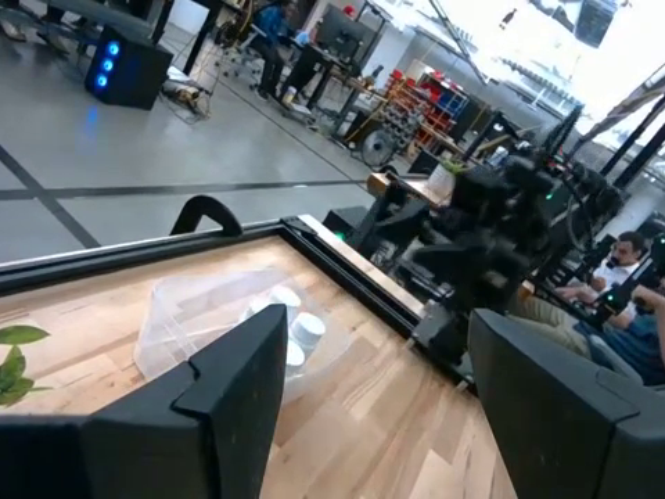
Quick one: depth of pixel (123,56)? Roughly 11.0 feet
Quick one: depth of pixel (640,63)? Roughly 13.9 feet
Quick one: depth of pixel (3,125)? Roughly 8.1 feet
Quick one: depth of pixel (258,445)? Roughly 0.3 feet
Quick one: depth of pixel (320,147)? Roughly 17.4 feet
Quick one: depth of pixel (331,336)? Roughly 2.2 feet
